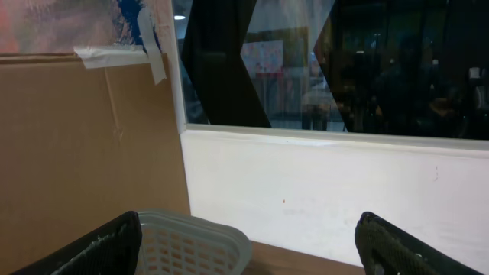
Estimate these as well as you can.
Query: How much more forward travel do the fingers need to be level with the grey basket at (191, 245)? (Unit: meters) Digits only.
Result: 0.272
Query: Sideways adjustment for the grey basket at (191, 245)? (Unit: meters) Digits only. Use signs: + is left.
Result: +0.108
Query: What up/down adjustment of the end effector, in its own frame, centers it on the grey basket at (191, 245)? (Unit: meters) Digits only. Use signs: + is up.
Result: -0.333
